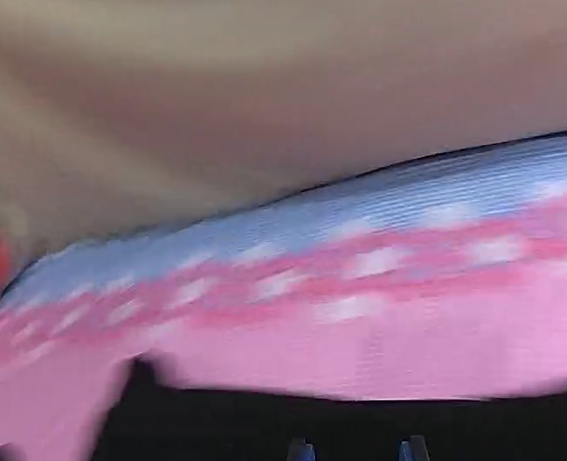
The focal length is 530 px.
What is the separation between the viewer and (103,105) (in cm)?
50.7

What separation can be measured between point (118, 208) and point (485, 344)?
459 millimetres

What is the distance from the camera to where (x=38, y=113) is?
20.68 inches

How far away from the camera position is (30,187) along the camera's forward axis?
0.619 metres

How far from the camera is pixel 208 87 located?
1.539ft

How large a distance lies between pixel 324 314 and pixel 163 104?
256 millimetres

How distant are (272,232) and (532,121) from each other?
26.8cm

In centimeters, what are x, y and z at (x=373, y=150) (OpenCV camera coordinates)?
(8.3, -7.7, 49.9)

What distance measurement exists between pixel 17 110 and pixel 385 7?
0.392m

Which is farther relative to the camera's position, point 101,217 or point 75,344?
point 101,217

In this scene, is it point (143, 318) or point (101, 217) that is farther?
point (101, 217)

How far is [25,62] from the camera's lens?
0.472 metres

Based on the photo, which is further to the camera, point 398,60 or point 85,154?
point 85,154

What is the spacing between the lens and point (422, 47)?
1.325ft

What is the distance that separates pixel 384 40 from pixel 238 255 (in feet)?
0.783

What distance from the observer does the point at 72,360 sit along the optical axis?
18.55 inches

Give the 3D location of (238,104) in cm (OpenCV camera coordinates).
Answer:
(-4.3, -11.6, 48.1)

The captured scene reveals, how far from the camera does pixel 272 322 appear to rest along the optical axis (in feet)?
1.335

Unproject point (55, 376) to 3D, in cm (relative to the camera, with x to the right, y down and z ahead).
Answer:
(-22.0, 12.9, 46.0)

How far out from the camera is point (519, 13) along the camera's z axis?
14.27 inches

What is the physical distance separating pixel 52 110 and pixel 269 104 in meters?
0.235
